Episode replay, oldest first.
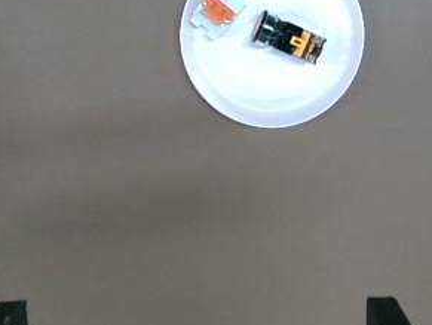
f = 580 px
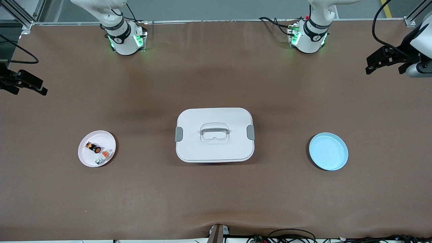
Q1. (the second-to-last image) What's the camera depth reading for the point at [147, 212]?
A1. 25.0 in

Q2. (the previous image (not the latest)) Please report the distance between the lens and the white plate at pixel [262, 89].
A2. 23.4 in

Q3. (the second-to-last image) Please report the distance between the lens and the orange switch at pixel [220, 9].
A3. 21.8 in

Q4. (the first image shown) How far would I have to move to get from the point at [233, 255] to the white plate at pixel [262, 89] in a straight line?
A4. 7.2 in

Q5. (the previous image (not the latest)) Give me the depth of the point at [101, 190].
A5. 25.0 in

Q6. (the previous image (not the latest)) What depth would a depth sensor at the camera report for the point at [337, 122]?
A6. 23.5 in

